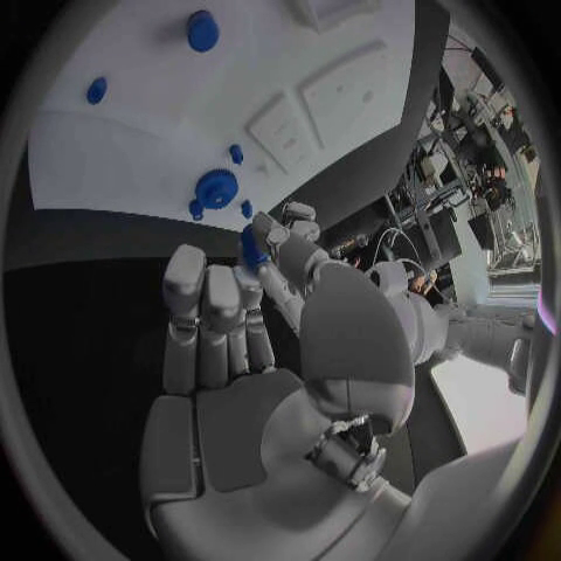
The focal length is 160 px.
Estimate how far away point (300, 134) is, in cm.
17.1
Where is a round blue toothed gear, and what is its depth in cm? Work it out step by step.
Position in the image: (216, 187)
Opposite edges: (216, 170), (216, 208)
Size in pixels = 208 - 170 = 38 px
True size ≈ 4.6 cm
Depth = focal length · true size / size in pixels = 160 · 4.6 / 38 = 19.4 cm
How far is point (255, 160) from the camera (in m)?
0.193
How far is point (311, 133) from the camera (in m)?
0.176
